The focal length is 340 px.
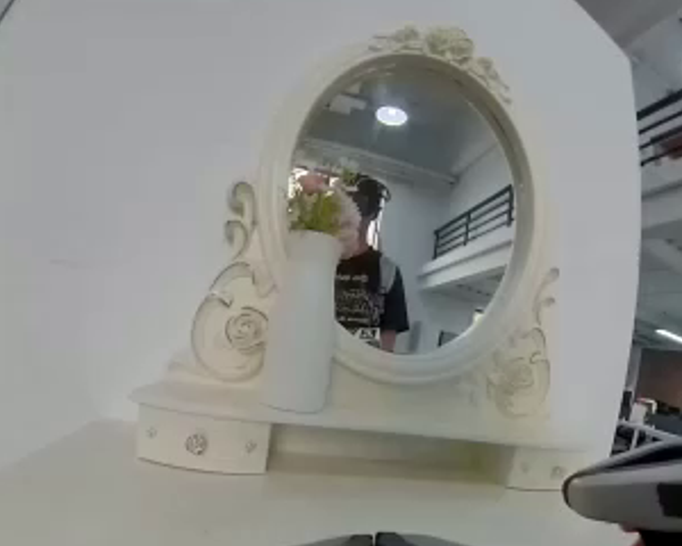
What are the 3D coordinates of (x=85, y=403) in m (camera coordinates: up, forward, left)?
(-0.190, 0.482, 0.436)

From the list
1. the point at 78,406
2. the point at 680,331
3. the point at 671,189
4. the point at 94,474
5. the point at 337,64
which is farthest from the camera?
the point at 680,331

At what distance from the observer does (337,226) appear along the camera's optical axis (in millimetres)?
474

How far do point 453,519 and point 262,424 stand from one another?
0.27 metres

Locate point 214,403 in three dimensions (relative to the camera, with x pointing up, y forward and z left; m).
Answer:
(-0.158, 0.403, 0.164)

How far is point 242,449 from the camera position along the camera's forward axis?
0.39 meters

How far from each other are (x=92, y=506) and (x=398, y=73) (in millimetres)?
822

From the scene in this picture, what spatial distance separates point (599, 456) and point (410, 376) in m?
0.57

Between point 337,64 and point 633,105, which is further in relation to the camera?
point 633,105

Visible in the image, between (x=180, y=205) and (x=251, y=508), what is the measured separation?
465mm

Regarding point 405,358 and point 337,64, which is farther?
point 337,64

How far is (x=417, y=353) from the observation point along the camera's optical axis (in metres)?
0.57

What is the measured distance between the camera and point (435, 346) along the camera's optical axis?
58.5cm

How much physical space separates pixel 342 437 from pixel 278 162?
1.498 feet

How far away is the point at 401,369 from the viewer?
0.54 metres

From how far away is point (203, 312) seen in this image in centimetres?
51.7

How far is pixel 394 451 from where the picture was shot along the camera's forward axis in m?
0.52

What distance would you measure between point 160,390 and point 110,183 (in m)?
0.37

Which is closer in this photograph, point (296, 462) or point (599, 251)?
point (296, 462)

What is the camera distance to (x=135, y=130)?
1.887 feet

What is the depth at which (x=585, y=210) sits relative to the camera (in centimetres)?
69.2

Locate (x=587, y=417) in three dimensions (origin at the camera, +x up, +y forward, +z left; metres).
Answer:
(-0.299, 0.614, -0.563)

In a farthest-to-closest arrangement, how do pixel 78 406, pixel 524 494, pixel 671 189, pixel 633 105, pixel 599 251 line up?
pixel 671 189, pixel 633 105, pixel 599 251, pixel 78 406, pixel 524 494
